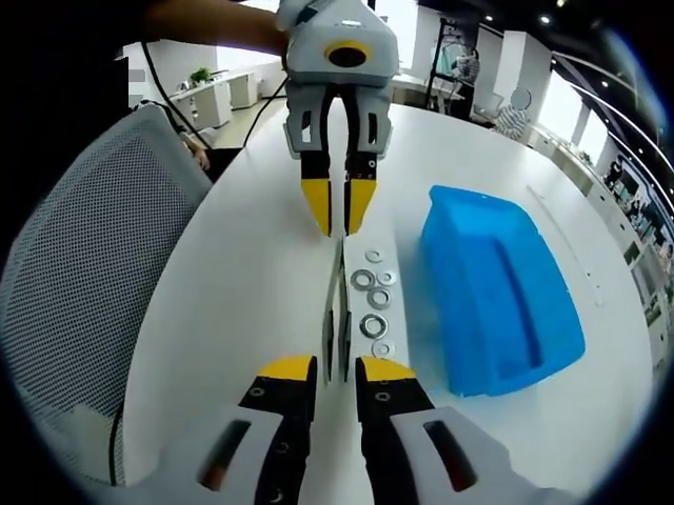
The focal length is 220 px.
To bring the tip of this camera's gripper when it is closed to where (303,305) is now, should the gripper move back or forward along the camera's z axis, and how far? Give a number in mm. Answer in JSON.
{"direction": "forward", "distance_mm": 33}

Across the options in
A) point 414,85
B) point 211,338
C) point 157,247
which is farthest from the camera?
point 414,85

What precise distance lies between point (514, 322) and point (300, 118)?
249 millimetres

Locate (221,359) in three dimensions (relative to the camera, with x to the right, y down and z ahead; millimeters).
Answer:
(-80, 71, 127)

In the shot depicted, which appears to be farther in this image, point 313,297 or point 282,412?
point 313,297

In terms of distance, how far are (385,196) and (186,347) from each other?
0.25 m

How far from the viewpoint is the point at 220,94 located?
7.255ft

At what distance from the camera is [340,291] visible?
0.548 ft

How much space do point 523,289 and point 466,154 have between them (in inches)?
13.39

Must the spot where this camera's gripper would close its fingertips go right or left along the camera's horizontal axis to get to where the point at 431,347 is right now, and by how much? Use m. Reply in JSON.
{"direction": "right", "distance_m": 0.063}

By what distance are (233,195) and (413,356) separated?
250mm

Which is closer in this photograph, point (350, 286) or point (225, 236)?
point (350, 286)

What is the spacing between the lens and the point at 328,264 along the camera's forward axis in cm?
18.3

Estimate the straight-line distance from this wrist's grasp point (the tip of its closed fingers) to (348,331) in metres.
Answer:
0.02

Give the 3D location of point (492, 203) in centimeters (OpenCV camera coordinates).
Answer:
(15.4, -5.3, 17.9)

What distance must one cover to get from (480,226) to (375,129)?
0.15m

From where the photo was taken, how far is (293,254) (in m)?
0.19

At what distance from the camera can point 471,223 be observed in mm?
197

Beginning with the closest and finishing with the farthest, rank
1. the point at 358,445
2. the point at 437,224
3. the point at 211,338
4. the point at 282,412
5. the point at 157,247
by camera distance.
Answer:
the point at 282,412 < the point at 358,445 < the point at 211,338 < the point at 437,224 < the point at 157,247

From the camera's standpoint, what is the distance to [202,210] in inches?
8.69

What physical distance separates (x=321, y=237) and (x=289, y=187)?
0.09 metres

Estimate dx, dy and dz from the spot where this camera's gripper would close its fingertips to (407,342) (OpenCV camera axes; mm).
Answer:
(44, -1, 18)

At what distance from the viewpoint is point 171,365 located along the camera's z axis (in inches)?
4.55

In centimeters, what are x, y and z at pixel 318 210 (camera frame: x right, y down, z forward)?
(-1.5, -3.6, 16.9)

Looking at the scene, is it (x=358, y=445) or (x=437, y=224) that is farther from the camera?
(x=437, y=224)

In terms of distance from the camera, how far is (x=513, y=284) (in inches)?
6.78

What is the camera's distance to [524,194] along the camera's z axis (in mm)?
307
